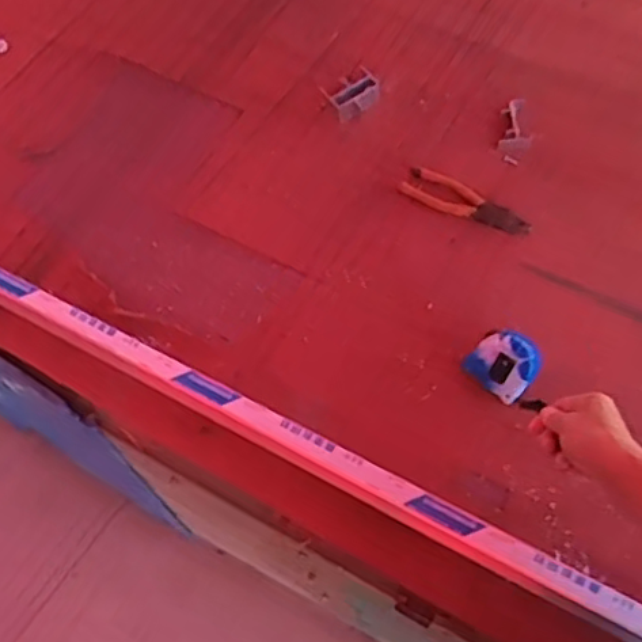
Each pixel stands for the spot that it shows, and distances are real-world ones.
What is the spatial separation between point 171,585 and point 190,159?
34.76 inches

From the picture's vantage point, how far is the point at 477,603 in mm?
763

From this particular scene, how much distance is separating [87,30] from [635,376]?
3.017ft

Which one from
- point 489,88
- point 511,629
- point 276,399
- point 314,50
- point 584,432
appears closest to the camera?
point 584,432

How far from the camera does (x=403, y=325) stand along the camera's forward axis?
2.956ft

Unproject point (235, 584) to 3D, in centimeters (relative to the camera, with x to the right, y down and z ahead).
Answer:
(-16.2, 50.4, 149.7)

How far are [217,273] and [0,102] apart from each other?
421mm

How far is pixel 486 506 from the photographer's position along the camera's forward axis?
79.7cm

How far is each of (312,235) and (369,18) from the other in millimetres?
400

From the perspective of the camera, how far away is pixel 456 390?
84.4 centimetres

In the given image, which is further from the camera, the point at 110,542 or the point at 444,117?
the point at 110,542

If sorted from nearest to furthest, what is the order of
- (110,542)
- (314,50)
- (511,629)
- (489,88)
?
(511,629), (489,88), (314,50), (110,542)

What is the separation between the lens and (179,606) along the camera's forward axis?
151.3 cm

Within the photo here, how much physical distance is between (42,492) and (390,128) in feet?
3.623

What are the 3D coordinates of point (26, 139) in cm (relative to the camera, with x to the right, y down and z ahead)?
(-39.5, -24.5, 106.4)

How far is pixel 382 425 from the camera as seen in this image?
2.840ft

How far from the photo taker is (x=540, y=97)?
39.84 inches

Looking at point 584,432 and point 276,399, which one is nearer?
point 584,432

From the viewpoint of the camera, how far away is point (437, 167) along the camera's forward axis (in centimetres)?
99.2

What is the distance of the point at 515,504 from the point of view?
788mm

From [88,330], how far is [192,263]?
0.166 meters

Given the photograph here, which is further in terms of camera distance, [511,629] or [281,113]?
[281,113]

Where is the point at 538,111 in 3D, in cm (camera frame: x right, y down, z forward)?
(28.8, -27.7, 100.5)
